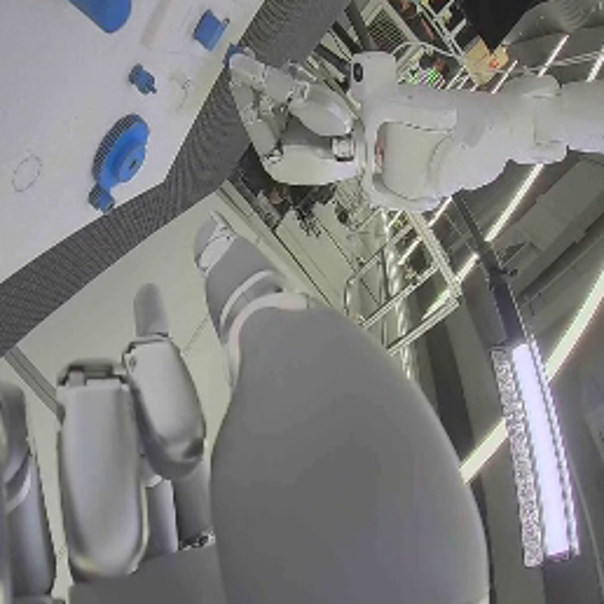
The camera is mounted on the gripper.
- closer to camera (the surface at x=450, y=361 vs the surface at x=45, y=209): The surface at x=45, y=209.
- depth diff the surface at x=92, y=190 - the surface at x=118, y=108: 4 cm.
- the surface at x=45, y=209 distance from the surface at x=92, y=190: 6 cm.
